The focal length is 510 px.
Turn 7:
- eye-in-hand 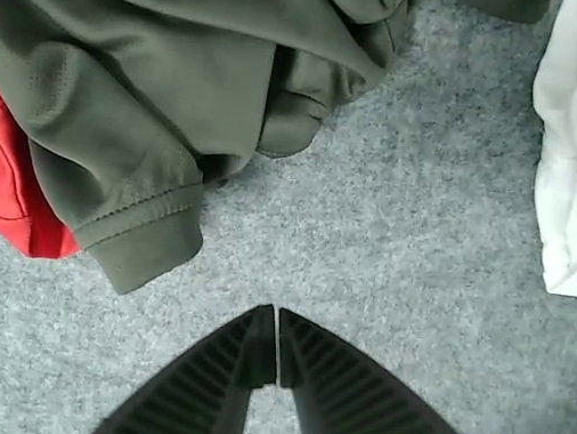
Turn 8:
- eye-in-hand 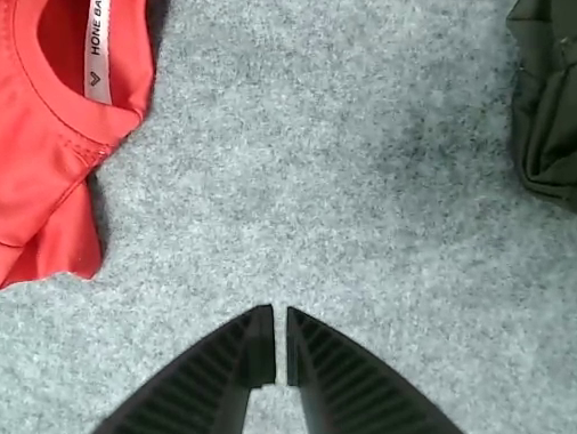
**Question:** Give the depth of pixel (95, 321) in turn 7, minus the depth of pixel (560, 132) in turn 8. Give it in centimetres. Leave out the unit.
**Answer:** 9.8

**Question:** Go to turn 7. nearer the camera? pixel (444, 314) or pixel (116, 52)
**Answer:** pixel (116, 52)

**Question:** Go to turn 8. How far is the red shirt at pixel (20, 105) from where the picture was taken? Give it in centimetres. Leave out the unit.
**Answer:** 18.6

